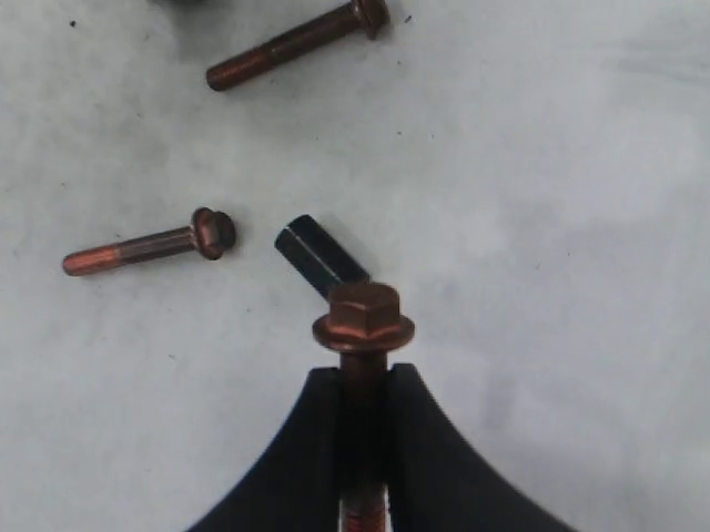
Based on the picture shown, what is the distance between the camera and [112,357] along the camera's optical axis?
22.3 centimetres

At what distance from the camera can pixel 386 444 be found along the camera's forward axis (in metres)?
0.106

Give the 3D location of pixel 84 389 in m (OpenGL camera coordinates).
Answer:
(-0.112, -0.060, -0.225)

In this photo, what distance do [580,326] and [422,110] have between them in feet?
0.311

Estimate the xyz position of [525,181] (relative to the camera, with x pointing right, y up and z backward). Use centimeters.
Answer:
(5.9, 2.2, -19.4)

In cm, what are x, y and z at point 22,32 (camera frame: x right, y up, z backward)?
(-14.6, 9.1, -23.9)

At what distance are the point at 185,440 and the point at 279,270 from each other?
0.249 ft

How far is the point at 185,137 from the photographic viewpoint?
221 millimetres

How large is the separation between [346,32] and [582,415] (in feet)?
0.522

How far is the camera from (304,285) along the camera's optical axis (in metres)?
0.208

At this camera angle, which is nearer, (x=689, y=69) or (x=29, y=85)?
(x=689, y=69)

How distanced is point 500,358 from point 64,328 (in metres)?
0.176

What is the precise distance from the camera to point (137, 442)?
0.718 feet

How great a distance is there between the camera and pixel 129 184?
8.88 inches

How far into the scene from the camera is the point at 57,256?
23.1 centimetres

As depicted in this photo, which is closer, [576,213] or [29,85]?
[576,213]

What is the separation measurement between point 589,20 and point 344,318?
0.154m

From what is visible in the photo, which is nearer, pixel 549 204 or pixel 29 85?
pixel 549 204

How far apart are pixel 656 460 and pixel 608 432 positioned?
1.7cm

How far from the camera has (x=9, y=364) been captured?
233 mm

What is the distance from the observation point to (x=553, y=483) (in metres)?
0.186
